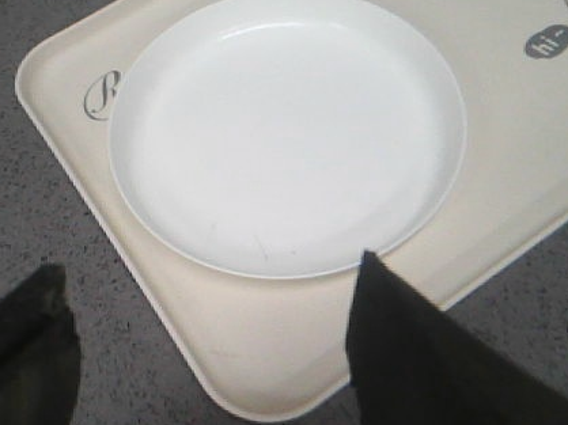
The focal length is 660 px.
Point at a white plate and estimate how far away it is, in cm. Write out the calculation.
Location: (288, 126)
Edge pixels: (110, 133), (465, 133)
Apparent size = 465 - 110 = 355 px
True size ~ 18.1 cm
Distance from the camera = focal length * true size / apparent size = 660 * 18.1 / 355 = 33.7 cm
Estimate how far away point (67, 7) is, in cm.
44.1
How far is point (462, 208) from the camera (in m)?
0.33
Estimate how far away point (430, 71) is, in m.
0.35
